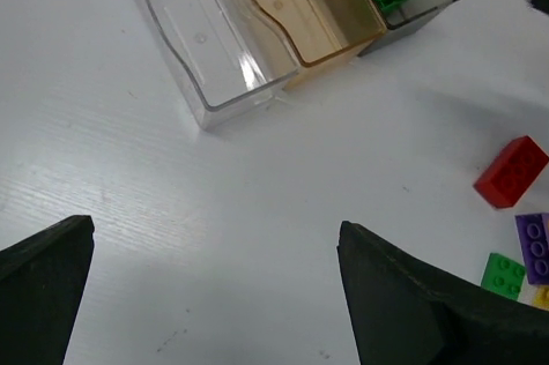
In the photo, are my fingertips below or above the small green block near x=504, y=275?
Above.
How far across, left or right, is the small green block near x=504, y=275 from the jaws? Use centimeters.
Right by 24.8cm.
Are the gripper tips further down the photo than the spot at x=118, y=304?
No.
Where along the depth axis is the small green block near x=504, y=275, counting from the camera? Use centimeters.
39.9cm.
